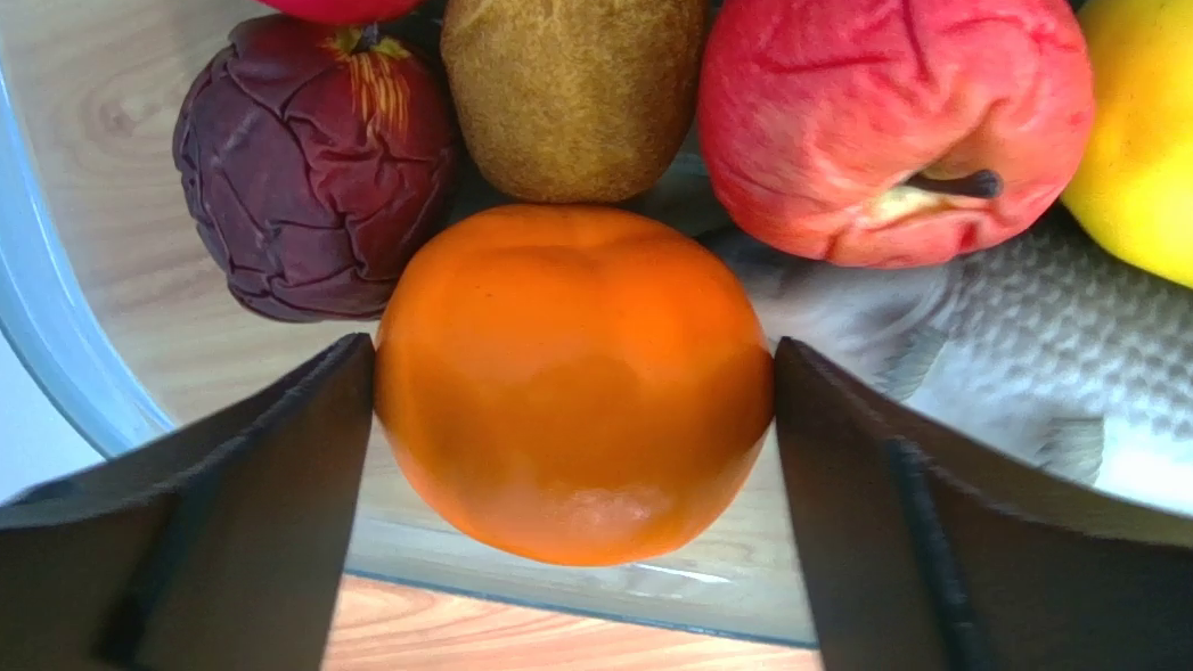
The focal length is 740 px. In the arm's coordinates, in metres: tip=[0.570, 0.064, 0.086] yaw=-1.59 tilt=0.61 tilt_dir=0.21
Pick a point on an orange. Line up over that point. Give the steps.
Orange: at (578, 432)
Going straight down, the gripper lands at: (577, 362)
Gap right in the image ≈ 0.005 m
Gap up in the image ≈ 0.000 m
Image right, in the arm's axes = (cos(yaw), sin(yaw)) = (cos(-1.59), sin(-1.59)) = (-0.019, -1.000)
Image up, in the arm's axes = (-sin(yaw), cos(yaw)) = (1.000, -0.019)
Move = gap right × image right + gap up × image up = 0.005 × (-0.019, -1.000) + 0.000 × (1.000, -0.019) = (0.000, -0.005) m
Target = tip + move = (0.570, 0.064) + (0.000, -0.005) = (0.570, 0.059) m
Length of the move = √(0.000² + (-0.005)²) = 0.005 m
Lined up to begin with (within 0.02 m)? 0.005 < 0.02, so yes
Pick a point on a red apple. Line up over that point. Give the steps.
Red apple: at (895, 73)
Going straight down, the gripper lands at: (577, 362)
Gap right in the image ≈ 0.049 m
Gap up in the image ≈ 0.058 m
Image right, in the arm's axes = (cos(yaw), sin(yaw)) = (cos(-1.59), sin(-1.59)) = (-0.019, -1.000)
Image up, in the arm's axes = (-sin(yaw), cos(yaw)) = (1.000, -0.019)
Move = gap right × image right + gap up × image up = 0.049 × (-0.019, -1.000) + 0.058 × (1.000, -0.019) = (0.057, -0.050) m
Target = tip + move = (0.570, 0.064) + (0.057, -0.050) = (0.627, 0.014) m
Length of the move = √(0.057² + (-0.050)²) = 0.076 m
Lined up to begin with (within 0.02 m)? 0.076 ≥ 0.02, so no
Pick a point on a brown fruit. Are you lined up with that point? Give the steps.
Brown fruit: at (578, 31)
Going straight down, the gripper lands at: (577, 362)
Gap right in the image ≈ -0.002 m
Gap up in the image ≈ 0.064 m
Image right, in the arm's axes = (cos(yaw), sin(yaw)) = (cos(-1.59), sin(-1.59)) = (-0.019, -1.000)
Image up, in the arm's axes = (-sin(yaw), cos(yaw)) = (1.000, -0.019)
Move = gap right × image right + gap up × image up = -0.002 × (-0.019, -1.000) + 0.064 × (1.000, -0.019) = (0.064, 0.001) m
Target = tip + move = (0.570, 0.064) + (0.064, 0.001) = (0.634, 0.065) m
Length of the move = √(0.064² + 0.001²) = 0.064 m
Lined up (within 0.02 m)? 0.064 ≥ 0.02, so no
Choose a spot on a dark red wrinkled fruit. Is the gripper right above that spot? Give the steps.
Dark red wrinkled fruit: at (312, 168)
Going straight down, the gripper lands at: (577, 362)
Gap right in the image ≈ -0.056 m
Gap up in the image ≈ 0.037 m
Image right, in the arm's axes = (cos(yaw), sin(yaw)) = (cos(-1.59), sin(-1.59)) = (-0.019, -1.000)
Image up, in the arm's axes = (-sin(yaw), cos(yaw)) = (1.000, -0.019)
Move = gap right × image right + gap up × image up = -0.056 × (-0.019, -1.000) + 0.037 × (1.000, -0.019) = (0.038, 0.055) m
Target = tip + move = (0.570, 0.064) + (0.038, 0.055) = (0.608, 0.119) m
Length of the move = √(0.038² + 0.055²) = 0.067 m
Lined up (within 0.02 m)? 0.067 ≥ 0.02, so no
